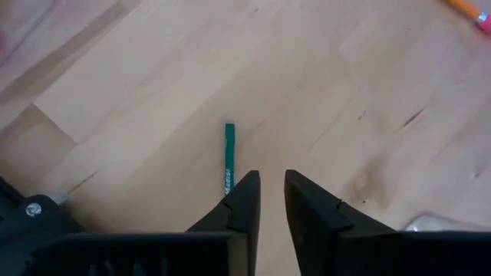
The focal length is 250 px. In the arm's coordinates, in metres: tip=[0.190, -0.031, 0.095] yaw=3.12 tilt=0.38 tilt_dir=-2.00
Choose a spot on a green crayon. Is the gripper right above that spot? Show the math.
Green crayon: at (229, 156)
Where the gripper would land: (240, 162)
Gap right in the image ~ -0.010 m
Gap up in the image ~ 0.005 m
Image right, in the arm's axes = (cos(yaw), sin(yaw)) = (cos(3.12), sin(3.12)) = (-1.000, 0.022)
Image up, in the arm's axes = (-sin(yaw), cos(yaw)) = (-0.022, -1.000)
Move = gap right * image right + gap up * image up = -0.010 * (-1.000, 0.022) + 0.005 * (-0.022, -1.000) = (0.010, -0.005) m
Target = tip + move = (0.190, -0.031) + (0.010, -0.005) = (0.200, -0.036) m
Length of the move = sqrt(0.010**2 + (-0.005)**2) = 0.011 m
Lined up (within 0.02 m)? 0.011 < 0.02, so yes
